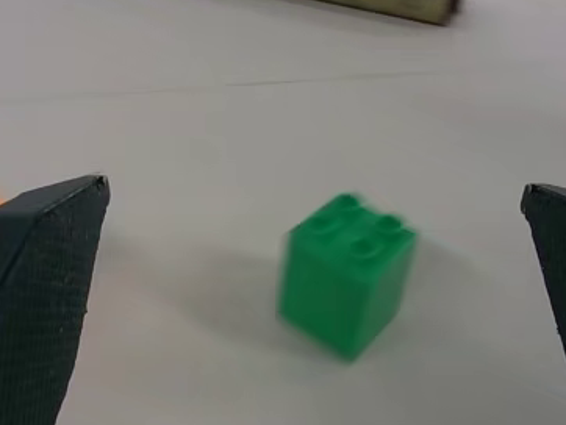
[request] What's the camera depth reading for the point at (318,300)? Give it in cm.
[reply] 18.6
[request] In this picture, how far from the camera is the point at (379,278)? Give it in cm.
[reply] 17.5
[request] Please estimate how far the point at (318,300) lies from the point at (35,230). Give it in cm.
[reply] 12.3
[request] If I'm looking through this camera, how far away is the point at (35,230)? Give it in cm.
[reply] 7.2
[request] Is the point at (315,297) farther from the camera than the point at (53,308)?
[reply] yes
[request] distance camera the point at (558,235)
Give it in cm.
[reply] 9.3
